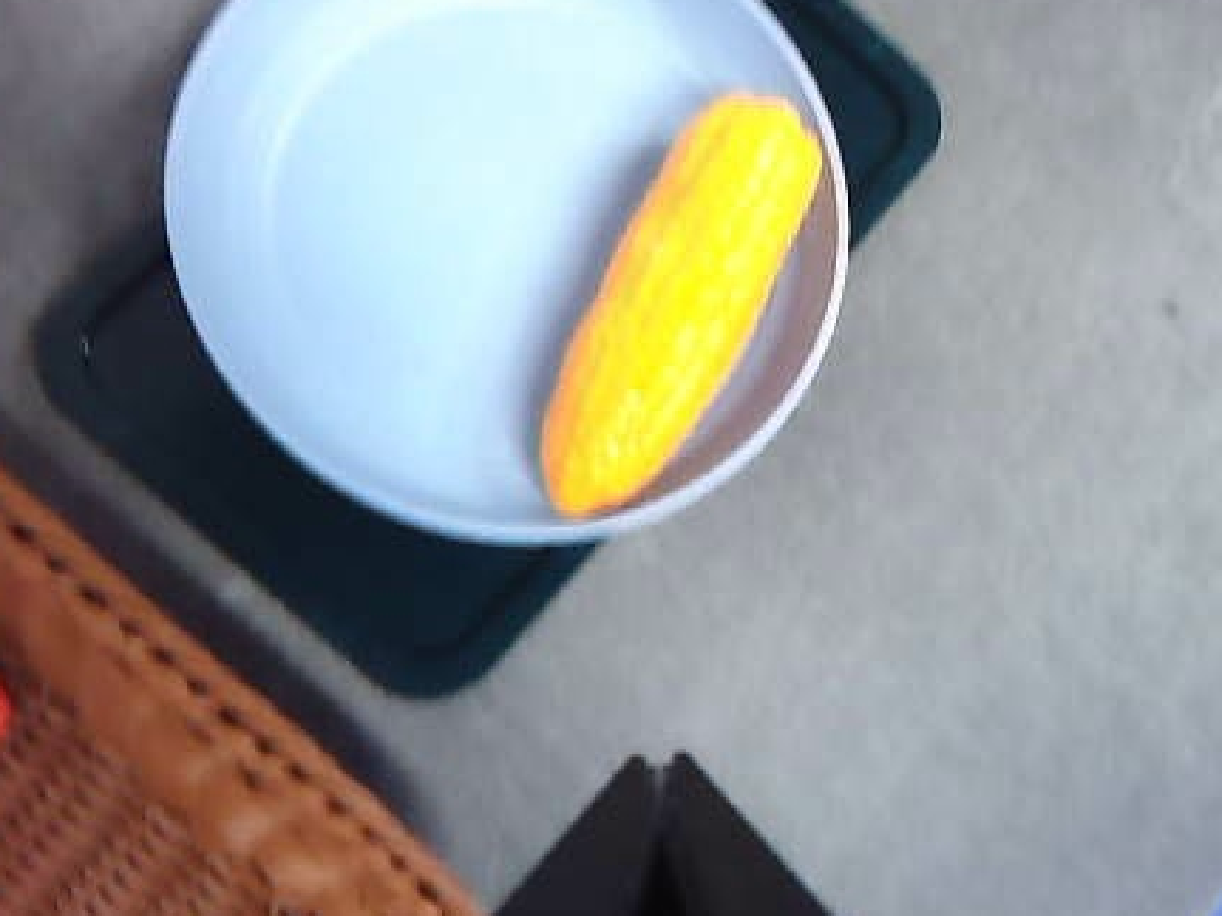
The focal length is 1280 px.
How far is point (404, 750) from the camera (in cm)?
38.4
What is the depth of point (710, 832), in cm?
10.2
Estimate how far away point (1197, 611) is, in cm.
43.7
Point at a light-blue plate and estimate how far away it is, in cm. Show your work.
Location: (429, 109)
Edge pixels: (165, 211), (843, 211)
Size in pixels = 843 − 165 = 678 px
Actual size ≈ 20.4 cm
Distance from the camera = focal length × actual size / size in pixels = 1280 × 20.4 / 678 = 38.5 cm
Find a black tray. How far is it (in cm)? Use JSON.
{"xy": [423, 608], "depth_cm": 38.7}
